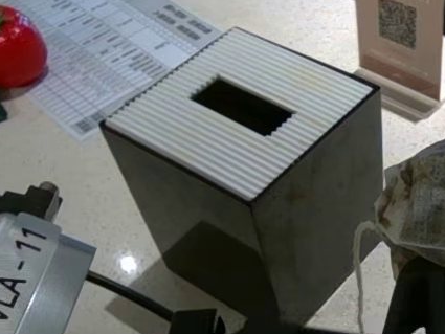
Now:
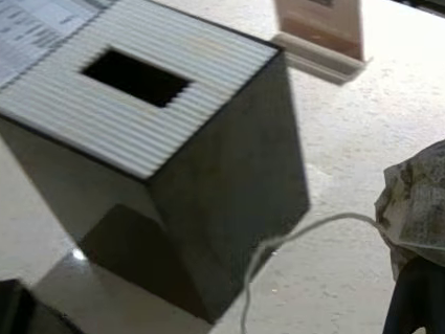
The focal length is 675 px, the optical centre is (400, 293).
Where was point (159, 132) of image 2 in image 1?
[263, 158]
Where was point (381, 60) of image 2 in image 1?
out of view
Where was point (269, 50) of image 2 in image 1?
[366, 88]
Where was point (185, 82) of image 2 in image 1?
[288, 113]
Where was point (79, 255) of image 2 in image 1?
[163, 266]
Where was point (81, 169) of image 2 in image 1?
[187, 187]
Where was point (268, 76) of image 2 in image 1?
[363, 112]
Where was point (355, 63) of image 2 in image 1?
[431, 102]
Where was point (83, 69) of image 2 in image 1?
[193, 95]
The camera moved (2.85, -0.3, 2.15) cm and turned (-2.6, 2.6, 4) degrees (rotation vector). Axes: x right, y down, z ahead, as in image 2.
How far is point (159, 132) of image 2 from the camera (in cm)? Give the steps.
Match in image 1: (263, 158)
Lens distortion: small
Without the rotation = (263, 158) rotated by (2.6, -2.6, -4) degrees = (219, 135)
Disparity in x = 219 - 159 = 60 px
Pixels from centre = 219 - 400 = -181 px
Depth = (focal length · move right - pixels from centre · move ahead) / disparity = (675 · 2.85 - (-181) · 2.15) / 60 = (1923.75 - (-389.15)) / 60 = 2312.9 / 60 = 38.5 cm
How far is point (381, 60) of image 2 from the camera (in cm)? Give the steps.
Match in image 1: out of view, so can't triangulate
Depth by eye ≈ 64.1 cm
